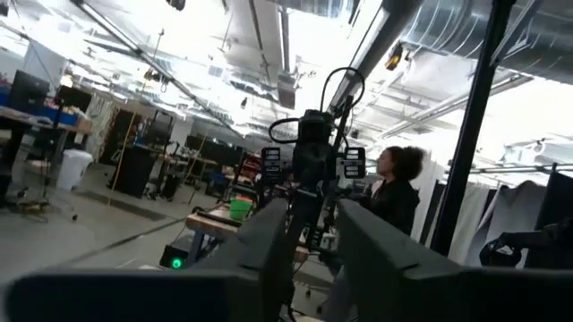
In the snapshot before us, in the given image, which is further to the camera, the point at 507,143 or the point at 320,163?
the point at 507,143

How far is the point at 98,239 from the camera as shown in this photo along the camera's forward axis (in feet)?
10.21

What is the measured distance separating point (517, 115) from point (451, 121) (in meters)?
1.09

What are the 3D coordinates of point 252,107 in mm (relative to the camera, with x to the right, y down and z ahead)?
(-710, -1120, 5821)

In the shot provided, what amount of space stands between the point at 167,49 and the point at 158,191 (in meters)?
2.65

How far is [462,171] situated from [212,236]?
1439 mm

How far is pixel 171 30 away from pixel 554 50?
15.234ft

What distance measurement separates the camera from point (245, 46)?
14.823 ft

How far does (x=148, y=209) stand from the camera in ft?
15.76

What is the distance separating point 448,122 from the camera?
16.009 ft

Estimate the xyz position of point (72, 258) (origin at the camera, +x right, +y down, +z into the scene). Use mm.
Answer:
(-1923, 853, 2561)

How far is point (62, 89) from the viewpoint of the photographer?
193.30 inches

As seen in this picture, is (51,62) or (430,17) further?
(51,62)

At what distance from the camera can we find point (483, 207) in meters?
3.21

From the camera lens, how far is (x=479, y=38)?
7.489 ft

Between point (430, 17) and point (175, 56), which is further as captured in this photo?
point (175, 56)

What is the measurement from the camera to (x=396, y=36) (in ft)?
6.57

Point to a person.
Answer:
(399, 187)
